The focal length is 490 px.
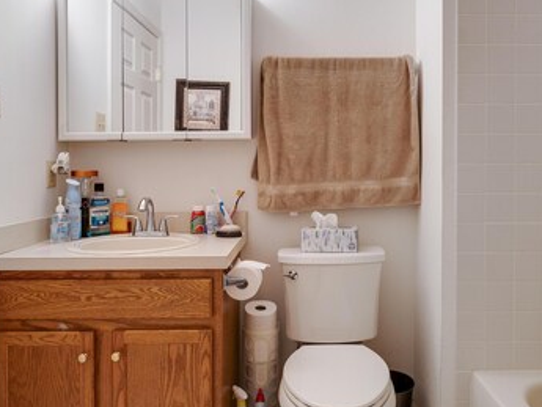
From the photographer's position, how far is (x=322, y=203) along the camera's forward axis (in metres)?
2.11

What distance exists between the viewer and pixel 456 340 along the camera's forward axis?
1.69m

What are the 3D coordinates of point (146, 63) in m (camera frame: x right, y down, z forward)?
(-0.51, -0.59, 2.16)

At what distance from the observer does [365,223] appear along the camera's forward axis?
7.10 feet

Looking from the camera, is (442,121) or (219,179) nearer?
(442,121)

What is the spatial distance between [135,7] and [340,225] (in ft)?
4.19

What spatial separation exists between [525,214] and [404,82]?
75cm

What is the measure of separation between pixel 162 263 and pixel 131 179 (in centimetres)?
71

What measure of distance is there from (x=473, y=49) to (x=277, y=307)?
1.32 meters

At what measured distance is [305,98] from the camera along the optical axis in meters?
2.08

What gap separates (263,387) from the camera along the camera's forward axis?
1.99 m

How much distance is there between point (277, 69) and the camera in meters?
2.09

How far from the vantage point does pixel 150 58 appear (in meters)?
2.16

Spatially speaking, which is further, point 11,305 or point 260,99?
point 260,99

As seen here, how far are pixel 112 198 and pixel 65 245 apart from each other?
0.36 meters

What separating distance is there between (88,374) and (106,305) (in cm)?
23

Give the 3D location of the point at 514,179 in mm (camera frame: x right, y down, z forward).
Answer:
(860, -81, 1615)

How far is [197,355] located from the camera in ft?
5.62

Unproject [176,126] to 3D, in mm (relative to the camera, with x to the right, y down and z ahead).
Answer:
(-382, -329, 2153)

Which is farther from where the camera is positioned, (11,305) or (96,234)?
(96,234)

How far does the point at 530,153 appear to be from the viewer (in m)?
1.60
